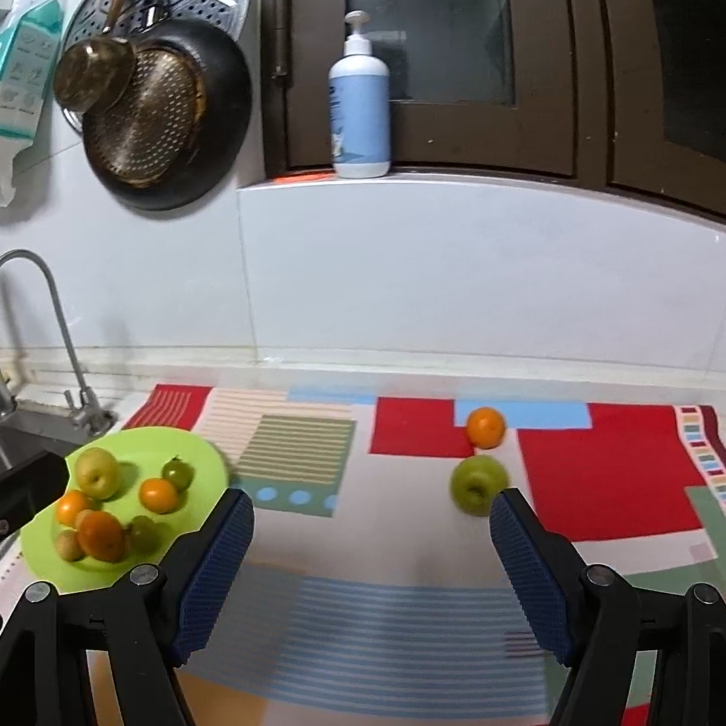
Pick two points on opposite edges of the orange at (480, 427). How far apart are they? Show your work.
Physical size ≈ 4.0 cm
Endpoints: (465, 427), (506, 427)
Apparent size = 506 − 465 = 41 px
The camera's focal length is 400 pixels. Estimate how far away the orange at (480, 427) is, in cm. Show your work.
Distance from the camera = focal length × physical size / apparent size = 400 × 4.0 / 41 = 39.0 cm
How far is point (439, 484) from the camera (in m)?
0.35
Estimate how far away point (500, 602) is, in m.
0.24
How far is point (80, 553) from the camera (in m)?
0.25
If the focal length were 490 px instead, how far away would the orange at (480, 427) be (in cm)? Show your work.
Distance from the camera = focal length × physical size / apparent size = 490 × 4.0 / 41 = 47.8 cm
